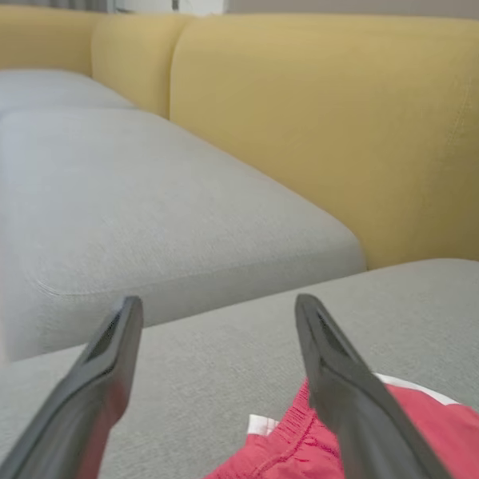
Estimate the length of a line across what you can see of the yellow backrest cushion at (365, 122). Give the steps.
Real size ≈ 44.5 cm
Edge pixels: (363, 248), (367, 16)
Size in pixels = √((367 - 363)² + (248 - 16)²) = 232 px
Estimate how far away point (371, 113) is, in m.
0.68
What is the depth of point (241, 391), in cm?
29.2
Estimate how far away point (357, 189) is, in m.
0.73
